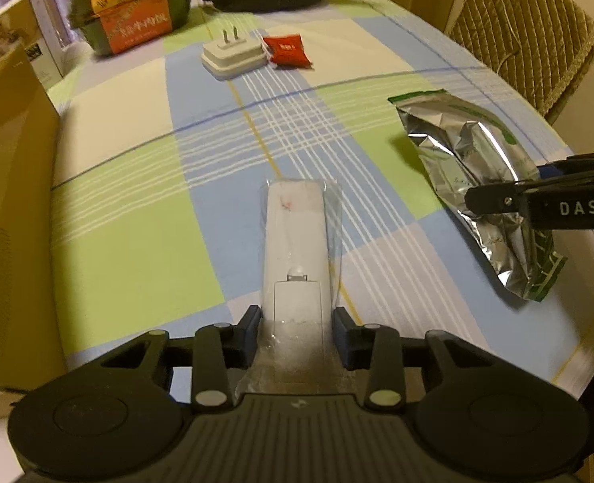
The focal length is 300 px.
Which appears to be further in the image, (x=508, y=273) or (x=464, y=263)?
(x=464, y=263)

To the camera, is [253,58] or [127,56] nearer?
[253,58]

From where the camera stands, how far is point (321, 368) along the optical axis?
133mm

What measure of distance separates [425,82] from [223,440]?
0.370 meters

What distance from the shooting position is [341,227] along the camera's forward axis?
0.203m

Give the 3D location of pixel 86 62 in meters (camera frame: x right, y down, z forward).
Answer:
(-0.347, -0.295, 0.330)

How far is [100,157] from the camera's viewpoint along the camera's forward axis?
0.236m

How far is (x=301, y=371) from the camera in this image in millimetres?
132

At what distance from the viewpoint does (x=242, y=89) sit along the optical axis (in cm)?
27.4

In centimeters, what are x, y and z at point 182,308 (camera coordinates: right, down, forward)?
(-7.3, 4.3, 17.6)

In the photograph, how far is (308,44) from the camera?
319mm

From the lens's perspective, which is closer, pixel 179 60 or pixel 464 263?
pixel 464 263

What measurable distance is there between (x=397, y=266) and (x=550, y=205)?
0.354 ft

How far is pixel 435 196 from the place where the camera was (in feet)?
0.711

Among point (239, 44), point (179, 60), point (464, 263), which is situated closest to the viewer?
point (464, 263)

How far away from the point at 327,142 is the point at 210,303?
0.518 ft

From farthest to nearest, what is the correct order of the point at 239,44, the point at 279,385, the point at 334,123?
the point at 239,44, the point at 334,123, the point at 279,385

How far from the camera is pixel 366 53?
31.3 cm

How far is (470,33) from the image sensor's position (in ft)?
2.000

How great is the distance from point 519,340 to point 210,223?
0.796ft

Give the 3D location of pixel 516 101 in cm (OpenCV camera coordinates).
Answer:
(30.1, -19.2, 29.3)

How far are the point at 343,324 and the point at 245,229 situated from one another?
10.8cm

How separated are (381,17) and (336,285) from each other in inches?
17.99
